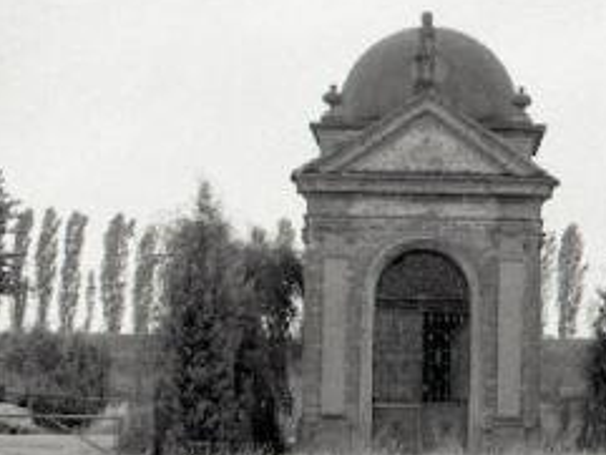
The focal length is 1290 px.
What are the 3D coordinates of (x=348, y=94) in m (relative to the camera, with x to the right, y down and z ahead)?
(1.08, -3.15, 30.87)

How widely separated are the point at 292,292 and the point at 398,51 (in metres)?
6.95

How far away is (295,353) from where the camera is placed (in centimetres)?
3267

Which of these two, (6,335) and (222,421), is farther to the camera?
(6,335)

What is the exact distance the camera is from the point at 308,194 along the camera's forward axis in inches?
1029

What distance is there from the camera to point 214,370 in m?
23.1

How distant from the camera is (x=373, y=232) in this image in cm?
2606

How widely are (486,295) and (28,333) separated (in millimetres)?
33779

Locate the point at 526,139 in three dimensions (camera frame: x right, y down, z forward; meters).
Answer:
(5.05, -1.98, 29.11)

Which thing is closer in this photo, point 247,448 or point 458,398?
point 247,448

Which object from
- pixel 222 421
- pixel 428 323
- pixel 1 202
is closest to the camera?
pixel 222 421

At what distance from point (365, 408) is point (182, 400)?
4.37 m

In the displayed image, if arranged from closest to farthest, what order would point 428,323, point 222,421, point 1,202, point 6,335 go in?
1. point 222,421
2. point 428,323
3. point 1,202
4. point 6,335

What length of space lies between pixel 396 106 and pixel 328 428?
705 cm

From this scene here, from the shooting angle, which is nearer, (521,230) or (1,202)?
(521,230)

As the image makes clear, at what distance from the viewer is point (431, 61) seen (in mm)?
27293

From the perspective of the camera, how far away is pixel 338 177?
25.9 metres

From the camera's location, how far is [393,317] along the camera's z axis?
100 feet

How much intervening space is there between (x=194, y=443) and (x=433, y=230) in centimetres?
668

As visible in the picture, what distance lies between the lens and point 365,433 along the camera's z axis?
25.6 m

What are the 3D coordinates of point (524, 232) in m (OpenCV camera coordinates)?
(4.46, 0.10, 25.91)

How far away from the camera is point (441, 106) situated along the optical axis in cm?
2609

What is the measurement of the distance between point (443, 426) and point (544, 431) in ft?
6.92
